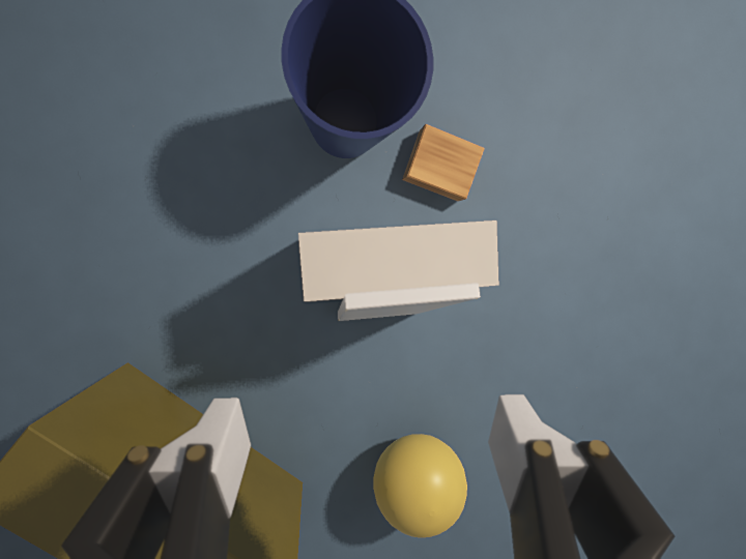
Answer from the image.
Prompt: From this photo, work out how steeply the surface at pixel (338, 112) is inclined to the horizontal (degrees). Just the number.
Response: 0

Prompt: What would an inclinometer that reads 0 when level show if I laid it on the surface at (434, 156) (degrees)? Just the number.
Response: 0

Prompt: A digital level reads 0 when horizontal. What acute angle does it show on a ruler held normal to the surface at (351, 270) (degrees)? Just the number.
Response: 90

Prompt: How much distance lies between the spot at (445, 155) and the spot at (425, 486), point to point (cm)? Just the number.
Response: 22.3

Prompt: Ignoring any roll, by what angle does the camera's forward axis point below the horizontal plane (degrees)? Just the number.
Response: 81

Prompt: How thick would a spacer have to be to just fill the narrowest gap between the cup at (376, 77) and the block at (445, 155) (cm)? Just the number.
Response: 2.6

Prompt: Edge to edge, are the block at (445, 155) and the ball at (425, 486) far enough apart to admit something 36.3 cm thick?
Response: no

